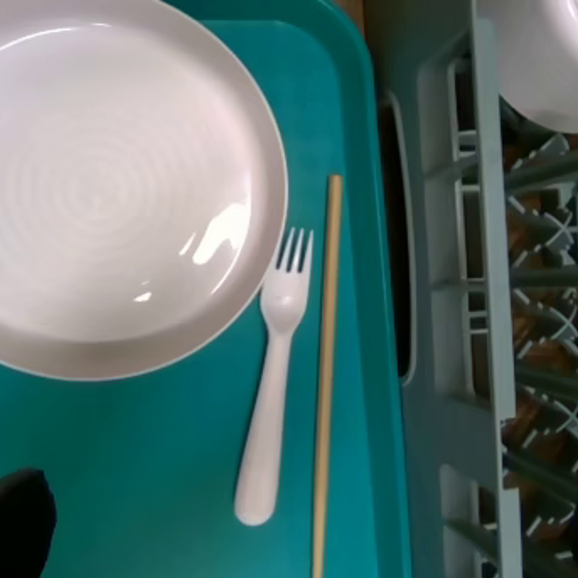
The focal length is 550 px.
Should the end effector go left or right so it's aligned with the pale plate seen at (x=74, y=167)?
Left.
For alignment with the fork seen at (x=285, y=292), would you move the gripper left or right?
Left.
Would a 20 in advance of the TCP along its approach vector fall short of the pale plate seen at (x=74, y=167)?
No.
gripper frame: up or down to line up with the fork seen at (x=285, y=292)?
Down.
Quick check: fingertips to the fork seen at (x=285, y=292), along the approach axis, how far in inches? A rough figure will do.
Around 8 in.
